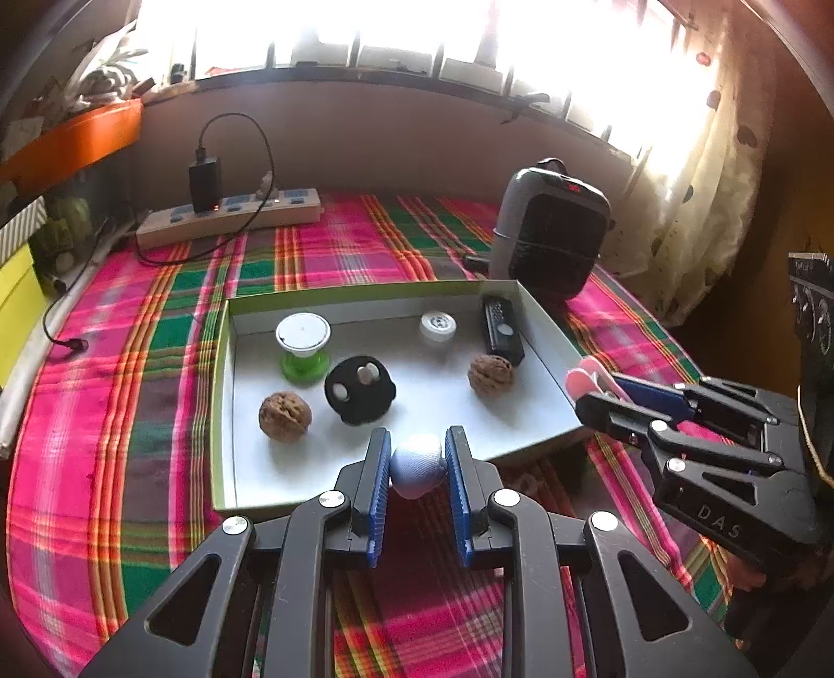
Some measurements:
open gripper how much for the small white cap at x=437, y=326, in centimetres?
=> 2.8 centimetres
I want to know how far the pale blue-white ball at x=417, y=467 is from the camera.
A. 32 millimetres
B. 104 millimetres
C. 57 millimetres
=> B.
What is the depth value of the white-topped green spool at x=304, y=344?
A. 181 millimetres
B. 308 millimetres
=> A.
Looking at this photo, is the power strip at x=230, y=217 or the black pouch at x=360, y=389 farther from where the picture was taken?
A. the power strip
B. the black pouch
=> A.
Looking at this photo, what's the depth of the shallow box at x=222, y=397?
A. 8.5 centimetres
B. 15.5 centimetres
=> B.
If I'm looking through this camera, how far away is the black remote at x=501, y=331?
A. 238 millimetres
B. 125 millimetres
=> A.
